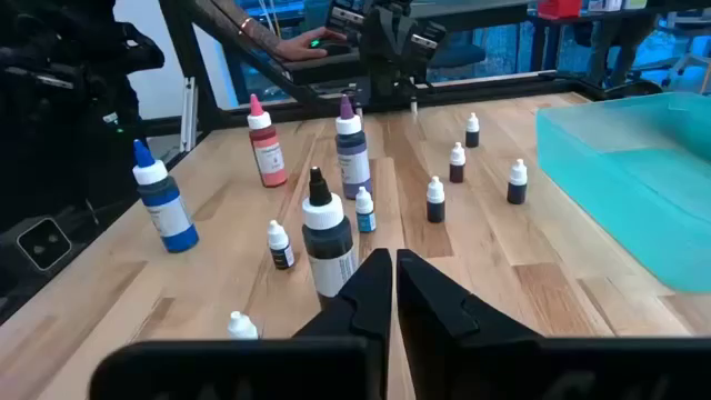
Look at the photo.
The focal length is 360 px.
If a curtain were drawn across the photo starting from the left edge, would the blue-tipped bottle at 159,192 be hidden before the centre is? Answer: yes
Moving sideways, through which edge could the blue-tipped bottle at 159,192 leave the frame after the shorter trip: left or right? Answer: left
